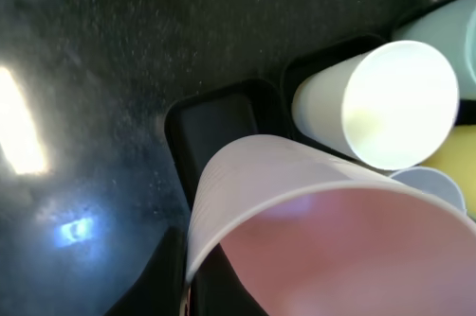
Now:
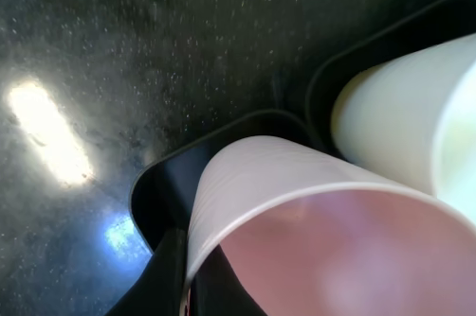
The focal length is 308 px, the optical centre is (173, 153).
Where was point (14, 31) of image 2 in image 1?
[94, 1]
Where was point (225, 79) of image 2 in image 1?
[229, 66]
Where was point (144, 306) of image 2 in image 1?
on the gripper
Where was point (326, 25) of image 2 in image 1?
[298, 46]
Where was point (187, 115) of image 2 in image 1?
[199, 85]
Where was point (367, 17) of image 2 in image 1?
[322, 47]
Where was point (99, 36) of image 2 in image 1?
[151, 18]
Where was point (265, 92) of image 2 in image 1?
[253, 81]
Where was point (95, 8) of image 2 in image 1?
out of view
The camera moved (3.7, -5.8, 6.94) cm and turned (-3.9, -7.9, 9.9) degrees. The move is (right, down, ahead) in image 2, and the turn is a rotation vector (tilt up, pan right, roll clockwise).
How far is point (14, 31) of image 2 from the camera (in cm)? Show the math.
Match in image 1: (94, 1)
Lens distortion: small
With the camera's turn undone = (94, 1) rotated by (3.9, 7.9, -9.9) degrees = (109, -8)
Disparity in x = 109 − 14 = 95 px
Pixels from centre = 109 − 173 = -64 px
Depth = (focal length × move right − pixels from centre × move ahead) / disparity = (308 × 3.7 − (-64) × 6.94) / 95 = (1139.6 − (-444.16)) / 95 = 1583.76 / 95 = 16.7 cm
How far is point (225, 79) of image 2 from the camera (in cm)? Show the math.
Match in image 1: (229, 66)
Lens distortion: small
With the camera's turn undone = (229, 66) rotated by (3.9, 7.9, -9.9) degrees = (257, 27)
Disparity in y = 27 − 79 = -52 px
Pixels from centre = 27 − 153 = -126 px
Depth = (focal length × move down − pixels from centre × move ahead) / disparity = (308 × (-5.8) − (-126) × 6.94) / (-52) = (-1786.4 − (-874.44)) / (-52) = -911.96 / (-52) = 17.5 cm
